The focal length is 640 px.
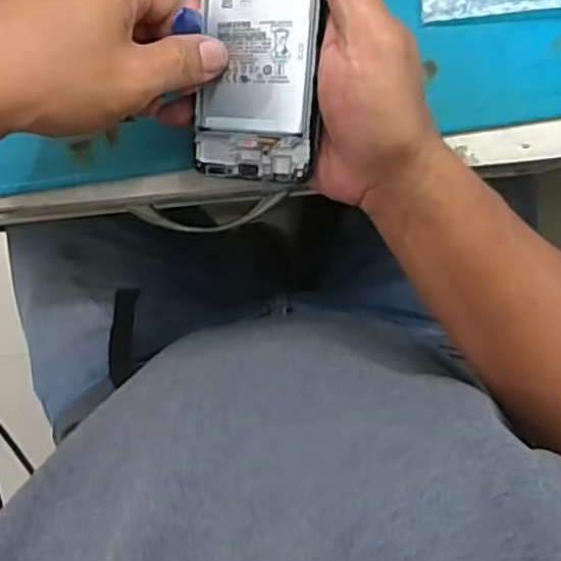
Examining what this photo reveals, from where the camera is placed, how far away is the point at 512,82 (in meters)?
0.391

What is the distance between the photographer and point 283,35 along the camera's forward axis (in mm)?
325

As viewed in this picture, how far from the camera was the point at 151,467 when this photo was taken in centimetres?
32.5

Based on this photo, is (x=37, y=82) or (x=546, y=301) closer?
(x=37, y=82)

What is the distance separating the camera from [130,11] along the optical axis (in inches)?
11.23

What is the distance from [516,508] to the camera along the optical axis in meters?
0.272

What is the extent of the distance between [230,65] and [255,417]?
19.1 centimetres

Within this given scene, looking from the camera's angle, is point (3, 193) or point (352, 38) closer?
point (352, 38)

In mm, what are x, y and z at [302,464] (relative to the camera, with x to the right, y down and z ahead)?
(11, 94, 334)

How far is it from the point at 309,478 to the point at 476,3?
0.952ft

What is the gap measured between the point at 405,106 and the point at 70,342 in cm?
40.6

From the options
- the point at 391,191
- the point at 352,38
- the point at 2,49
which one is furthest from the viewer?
the point at 391,191

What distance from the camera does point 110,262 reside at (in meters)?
0.596

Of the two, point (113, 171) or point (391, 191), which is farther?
point (113, 171)

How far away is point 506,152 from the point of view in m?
0.397

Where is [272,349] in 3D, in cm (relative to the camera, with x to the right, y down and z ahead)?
(-0.5, 4.4, 42.1)

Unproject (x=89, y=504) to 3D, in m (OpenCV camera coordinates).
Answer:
(-0.094, 0.109, 0.319)

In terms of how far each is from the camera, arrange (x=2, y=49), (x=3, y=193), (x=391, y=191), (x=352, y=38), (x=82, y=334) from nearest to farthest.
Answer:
(x=2, y=49), (x=352, y=38), (x=391, y=191), (x=3, y=193), (x=82, y=334)

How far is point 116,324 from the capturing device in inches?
22.74

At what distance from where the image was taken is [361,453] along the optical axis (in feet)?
1.114

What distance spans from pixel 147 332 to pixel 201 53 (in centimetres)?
30.7

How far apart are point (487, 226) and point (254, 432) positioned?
0.163 meters

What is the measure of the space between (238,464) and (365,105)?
0.187m
